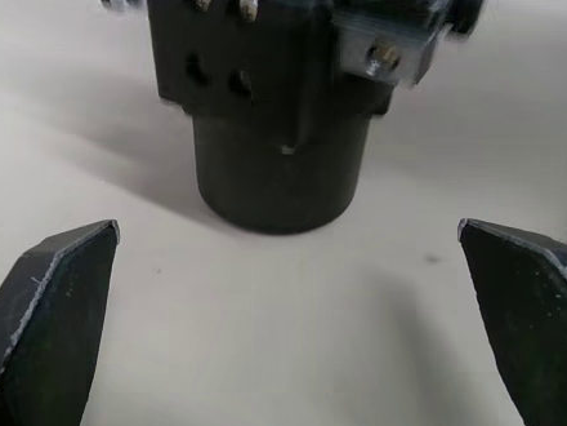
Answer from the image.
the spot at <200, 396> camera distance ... 0.104 metres
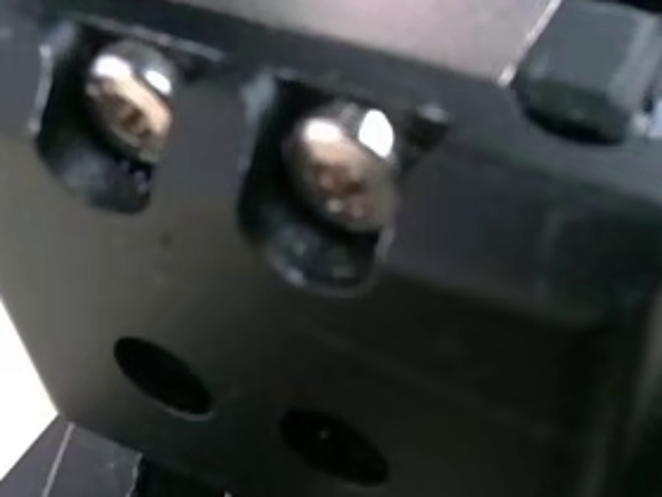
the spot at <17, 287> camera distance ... 0.057 metres
